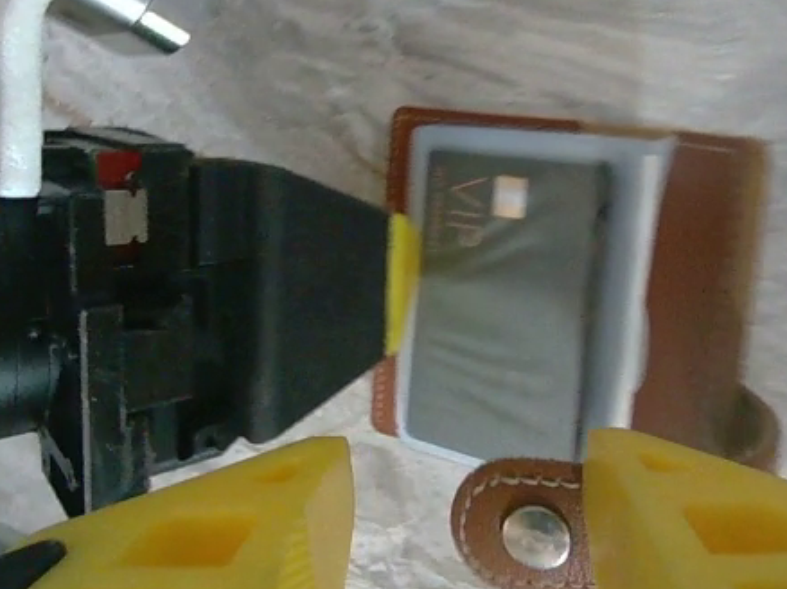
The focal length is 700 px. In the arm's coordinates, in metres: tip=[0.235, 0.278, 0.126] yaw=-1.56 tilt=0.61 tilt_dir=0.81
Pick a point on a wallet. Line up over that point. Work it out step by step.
Wallet: pixel (692, 401)
Spot straight below the gripper: (633, 324)
Gap right in the picture ≈ 0.013 m
Gap up in the picture ≈ -0.021 m
Picture right, in the arm's axes = (cos(yaw), sin(yaw)) = (cos(-1.56), sin(-1.56)) = (0.011, -1.000)
Picture up, in the arm's axes = (-sin(yaw), cos(yaw)) = (1.000, 0.011)
Move = gap right × picture right + gap up × picture up = 0.013 × (0.011, -1.000) + (-0.021) × (1.000, 0.011) = (-0.021, -0.013) m
Goal = tip + move = (0.235, 0.278) + (-0.021, -0.013) = (0.214, 0.265) m
Length of the move = √((-0.021)² + (-0.013)²) = 0.025 m
Lined up already (within 0.02 m)? 0.025 ≥ 0.02, so no
